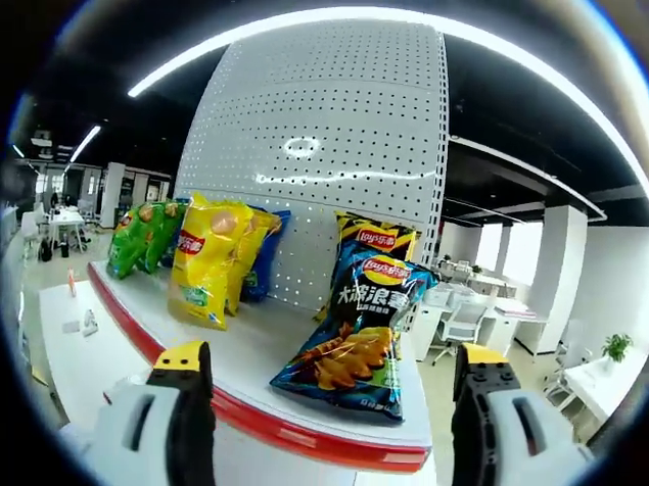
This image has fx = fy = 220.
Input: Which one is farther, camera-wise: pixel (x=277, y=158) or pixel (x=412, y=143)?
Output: pixel (x=277, y=158)
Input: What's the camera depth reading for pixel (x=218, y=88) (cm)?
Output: 48.3
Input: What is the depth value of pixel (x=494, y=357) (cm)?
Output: 6.5
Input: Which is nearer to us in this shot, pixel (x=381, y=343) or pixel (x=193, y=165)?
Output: pixel (x=381, y=343)
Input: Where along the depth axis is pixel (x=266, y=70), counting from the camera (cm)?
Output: 43.6
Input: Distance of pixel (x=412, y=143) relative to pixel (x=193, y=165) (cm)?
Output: 56.3
